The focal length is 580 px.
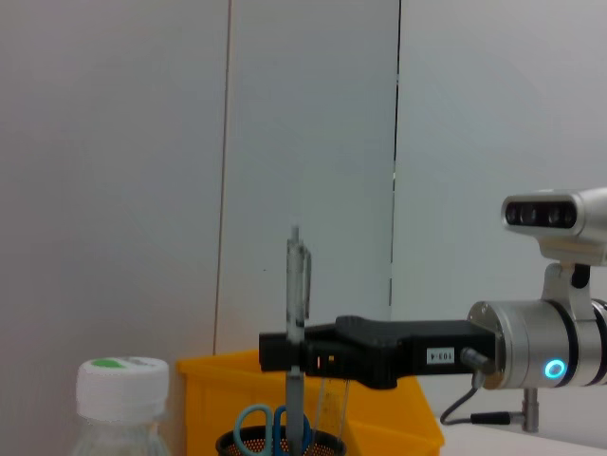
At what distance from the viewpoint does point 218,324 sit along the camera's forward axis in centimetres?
60.6

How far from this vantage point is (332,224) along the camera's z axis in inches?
31.01

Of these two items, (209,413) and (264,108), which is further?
(264,108)

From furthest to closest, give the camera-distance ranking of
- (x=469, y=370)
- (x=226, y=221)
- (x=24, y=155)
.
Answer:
(x=226, y=221), (x=24, y=155), (x=469, y=370)

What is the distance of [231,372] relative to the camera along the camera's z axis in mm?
516

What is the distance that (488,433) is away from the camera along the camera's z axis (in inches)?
30.24

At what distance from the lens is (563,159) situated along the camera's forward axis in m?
0.793

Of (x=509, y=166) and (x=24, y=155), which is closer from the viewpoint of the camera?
(x=24, y=155)

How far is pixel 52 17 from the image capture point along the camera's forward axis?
458 mm

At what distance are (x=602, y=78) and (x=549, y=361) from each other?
23.73 inches

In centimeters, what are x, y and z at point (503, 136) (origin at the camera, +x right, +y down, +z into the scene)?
(29.8, -13.6, 84.2)

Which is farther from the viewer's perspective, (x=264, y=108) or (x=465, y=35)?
(x=465, y=35)

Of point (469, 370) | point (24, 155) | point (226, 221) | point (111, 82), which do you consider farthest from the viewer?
point (226, 221)

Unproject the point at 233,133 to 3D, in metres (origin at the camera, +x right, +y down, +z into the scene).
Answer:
(-0.069, -0.105, 0.628)

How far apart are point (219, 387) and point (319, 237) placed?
28.7 centimetres

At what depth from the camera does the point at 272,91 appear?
68.3 centimetres

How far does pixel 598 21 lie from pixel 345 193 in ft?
1.333

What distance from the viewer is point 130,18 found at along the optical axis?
1.700 ft

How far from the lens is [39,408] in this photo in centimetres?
44.6

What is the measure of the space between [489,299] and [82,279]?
1.901ft

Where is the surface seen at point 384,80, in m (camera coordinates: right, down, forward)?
(0.138, -0.237, 0.913)

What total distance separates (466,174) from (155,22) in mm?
518

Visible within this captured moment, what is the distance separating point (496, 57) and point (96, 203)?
63.4cm
